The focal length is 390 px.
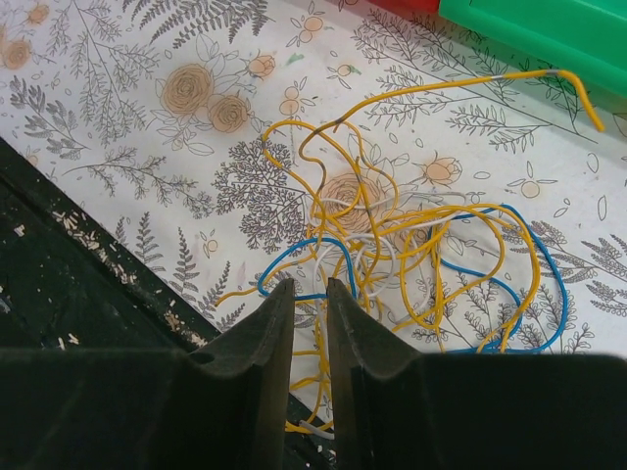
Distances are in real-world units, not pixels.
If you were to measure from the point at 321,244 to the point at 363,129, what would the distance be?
0.244 feet

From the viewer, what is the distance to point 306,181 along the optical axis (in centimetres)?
23.7

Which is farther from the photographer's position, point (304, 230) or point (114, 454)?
point (304, 230)

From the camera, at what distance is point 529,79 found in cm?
21.5

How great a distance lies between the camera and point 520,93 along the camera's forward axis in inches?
8.47

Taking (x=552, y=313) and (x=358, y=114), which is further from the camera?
(x=358, y=114)

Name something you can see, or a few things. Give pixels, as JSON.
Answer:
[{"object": "cables", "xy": [392, 236]}]

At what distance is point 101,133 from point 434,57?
0.783 ft

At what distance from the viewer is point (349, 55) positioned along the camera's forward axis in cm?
24.5

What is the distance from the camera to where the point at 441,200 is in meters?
0.216

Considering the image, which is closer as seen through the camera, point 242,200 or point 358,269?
point 358,269

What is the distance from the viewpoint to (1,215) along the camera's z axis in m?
0.300

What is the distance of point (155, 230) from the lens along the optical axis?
0.843 ft

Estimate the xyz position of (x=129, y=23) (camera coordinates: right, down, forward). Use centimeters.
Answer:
(-14.3, -16.8, 29.6)

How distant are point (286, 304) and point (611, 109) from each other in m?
0.208

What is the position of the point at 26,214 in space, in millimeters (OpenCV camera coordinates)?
(-223, -19, 295)

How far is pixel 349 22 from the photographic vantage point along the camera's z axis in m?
0.250

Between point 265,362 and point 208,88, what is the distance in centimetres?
24.3
